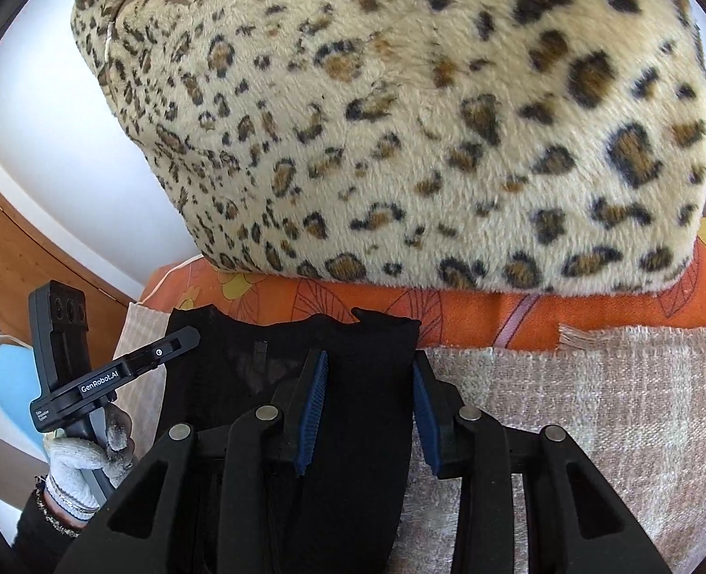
What distance is there between the surface at (431, 411) and the surface at (488, 384)?
[A] 10.2 cm
[B] 5.4 cm
[B] 5.4 cm
camera to the surface at (255, 341) longer than camera to the surface at (214, 295)?
[A] Yes
[B] No
[B] No
Check: the surface at (448, 368) nearer than 6 cm to camera?
[A] Yes
[B] No
[B] No
distance from camera to the surface at (488, 384)?
[A] 17.0 cm
[B] 12.0 cm
[B] 12.0 cm
Need depth of the surface at (431, 411) from the camera.
[A] 8.2 cm
[B] 14.9 cm
[A] 8.2 cm
